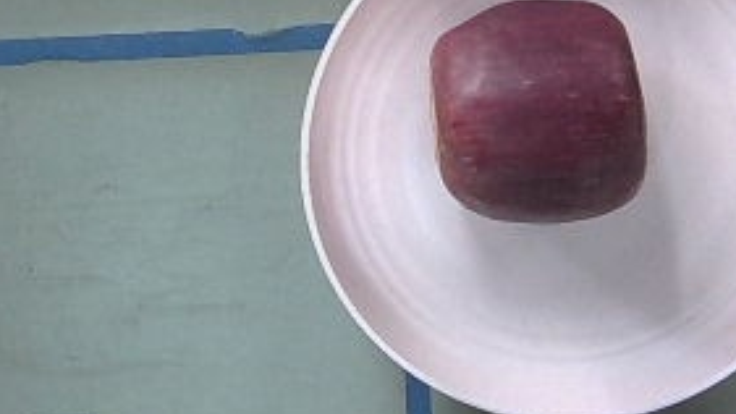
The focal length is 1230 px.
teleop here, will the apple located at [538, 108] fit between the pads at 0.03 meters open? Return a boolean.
False

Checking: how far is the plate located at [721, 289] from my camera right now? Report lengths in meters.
Roughly 0.462 meters.

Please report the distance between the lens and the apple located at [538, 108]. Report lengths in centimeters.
Roughly 38.0 centimeters.

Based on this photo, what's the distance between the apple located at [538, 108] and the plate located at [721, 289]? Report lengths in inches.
Roughly 5.2 inches.

